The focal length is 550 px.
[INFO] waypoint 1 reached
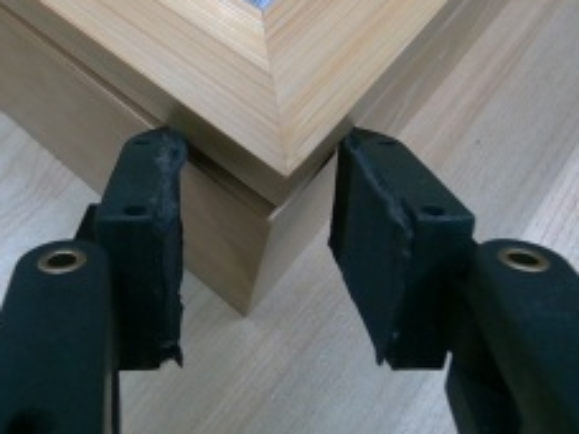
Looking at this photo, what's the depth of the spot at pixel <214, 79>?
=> Looking through the camera, the spot at pixel <214, 79> is about 8.7 cm away.
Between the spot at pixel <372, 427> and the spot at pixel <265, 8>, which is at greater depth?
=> Between the spot at pixel <265, 8> and the spot at pixel <372, 427>, the one that lies farther from the camera is the spot at pixel <372, 427>.
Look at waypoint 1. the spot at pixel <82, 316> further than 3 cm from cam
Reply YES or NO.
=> YES
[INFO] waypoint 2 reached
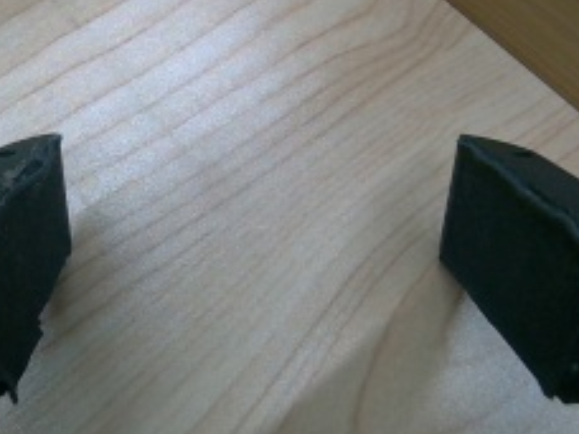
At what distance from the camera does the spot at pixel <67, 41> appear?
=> The spot at pixel <67, 41> sits 11.3 cm from the camera.
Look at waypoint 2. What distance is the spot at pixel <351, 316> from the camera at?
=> The camera sees the spot at pixel <351, 316> at a depth of 10.1 cm.
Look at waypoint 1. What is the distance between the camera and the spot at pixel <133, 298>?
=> The spot at pixel <133, 298> lies at roughly 7.8 cm from the camera.
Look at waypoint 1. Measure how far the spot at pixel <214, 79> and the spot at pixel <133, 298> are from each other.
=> The spot at pixel <214, 79> and the spot at pixel <133, 298> are 3.6 cm apart.
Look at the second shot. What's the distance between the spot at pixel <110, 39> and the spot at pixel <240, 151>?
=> The real-world distance between the spot at pixel <110, 39> and the spot at pixel <240, 151> is approximately 3.9 cm.
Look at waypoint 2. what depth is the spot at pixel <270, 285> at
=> The depth of the spot at pixel <270, 285> is 10.1 cm.
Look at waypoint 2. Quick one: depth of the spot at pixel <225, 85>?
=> From the lens, the spot at pixel <225, 85> is about 11.5 cm away.
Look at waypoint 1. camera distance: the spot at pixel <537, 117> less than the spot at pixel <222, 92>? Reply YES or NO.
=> NO
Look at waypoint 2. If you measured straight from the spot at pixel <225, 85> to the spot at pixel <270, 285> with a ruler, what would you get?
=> Taking depth into account, the spot at pixel <225, 85> and the spot at pixel <270, 285> are 4.4 cm apart.
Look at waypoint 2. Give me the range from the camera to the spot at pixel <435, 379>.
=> The range from the camera to the spot at pixel <435, 379> is 10.0 cm.
